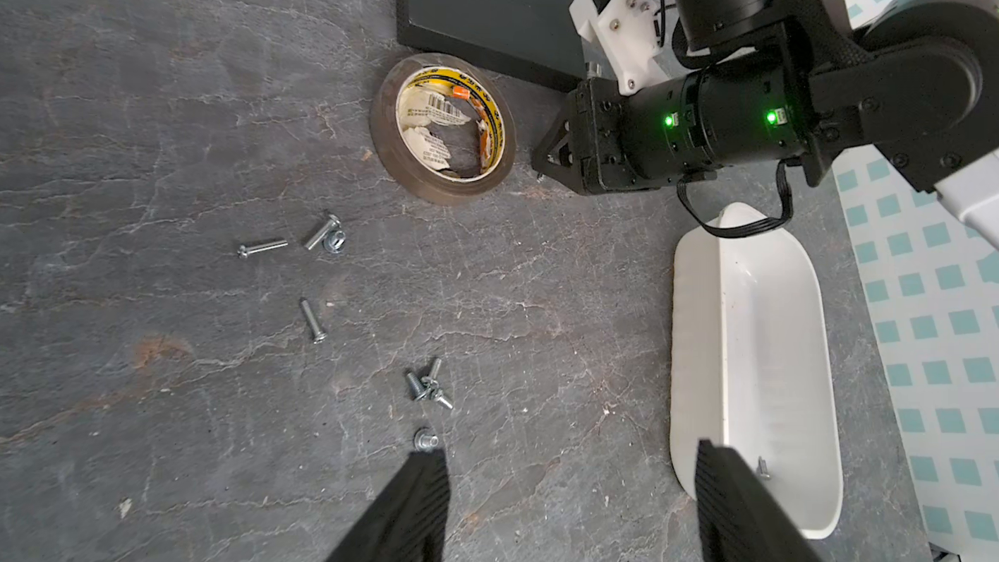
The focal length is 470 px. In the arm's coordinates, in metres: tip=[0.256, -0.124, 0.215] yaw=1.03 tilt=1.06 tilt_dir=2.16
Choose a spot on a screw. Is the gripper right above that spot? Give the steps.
Screw: pixel (312, 320)
Spot straight below the gripper: (331, 462)
Offset right in the picture ≈ -0.022 m
Offset up in the picture ≈ 0.065 m
Picture right, in the arm's axes = (cos(yaw), sin(yaw)) = (cos(1.03), sin(1.03)) = (0.515, 0.857)
Picture up, in the arm's axes = (-sin(yaw), cos(yaw)) = (-0.857, 0.515)
Move = offset right × picture right + offset up × picture up = -0.022 × (0.515, 0.857) + 0.065 × (-0.857, 0.515) = (-0.067, 0.015) m
Goal = tip + move = (0.256, -0.124) + (-0.067, 0.015) = (0.189, -0.109) m
Length of the move = √((-0.067)² + 0.015²) = 0.069 m
Lined up (within 0.02 m)? 0.069 ≥ 0.02, so no
